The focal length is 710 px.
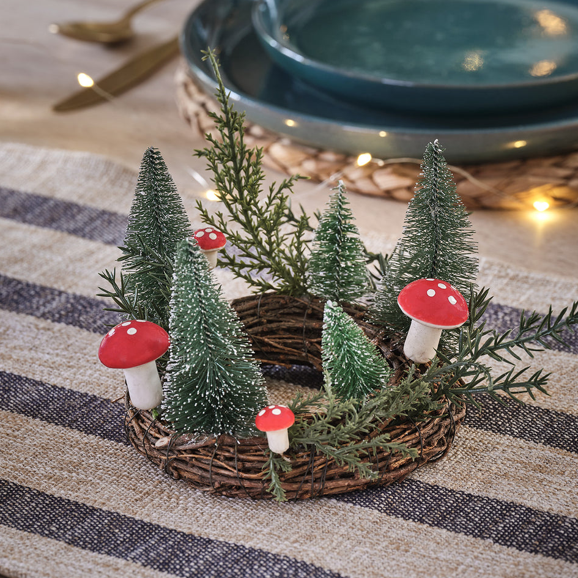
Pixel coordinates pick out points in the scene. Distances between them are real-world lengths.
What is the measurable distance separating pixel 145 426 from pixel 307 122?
0.54 m

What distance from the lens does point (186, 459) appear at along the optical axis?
565 millimetres

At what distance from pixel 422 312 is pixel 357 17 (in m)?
0.83

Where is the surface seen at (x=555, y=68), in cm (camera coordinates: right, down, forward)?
(40, -33, 106)

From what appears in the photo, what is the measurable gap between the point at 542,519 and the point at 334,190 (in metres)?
0.33

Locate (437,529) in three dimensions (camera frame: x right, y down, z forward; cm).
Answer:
(12, 19, 55)

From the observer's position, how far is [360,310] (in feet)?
2.27

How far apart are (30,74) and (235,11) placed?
45 centimetres

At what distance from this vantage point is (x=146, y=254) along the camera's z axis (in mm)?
615

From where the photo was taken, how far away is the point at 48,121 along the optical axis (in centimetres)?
129

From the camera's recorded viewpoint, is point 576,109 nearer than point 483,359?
No

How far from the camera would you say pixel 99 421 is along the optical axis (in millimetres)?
670

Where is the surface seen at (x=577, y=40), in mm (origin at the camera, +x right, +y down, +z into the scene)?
(457, -394, 1126)

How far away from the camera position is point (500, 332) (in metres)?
0.79

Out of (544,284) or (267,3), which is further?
(267,3)

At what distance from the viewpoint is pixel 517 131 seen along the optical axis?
927mm

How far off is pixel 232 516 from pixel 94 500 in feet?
0.38

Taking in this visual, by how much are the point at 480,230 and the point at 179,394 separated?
57cm

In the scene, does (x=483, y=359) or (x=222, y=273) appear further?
(x=222, y=273)

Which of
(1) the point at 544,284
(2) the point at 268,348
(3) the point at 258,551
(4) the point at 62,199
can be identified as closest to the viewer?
(3) the point at 258,551

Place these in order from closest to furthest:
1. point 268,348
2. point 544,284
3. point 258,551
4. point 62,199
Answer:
1. point 258,551
2. point 268,348
3. point 544,284
4. point 62,199

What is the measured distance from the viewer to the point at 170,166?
1.15 m

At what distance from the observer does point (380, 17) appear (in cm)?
123
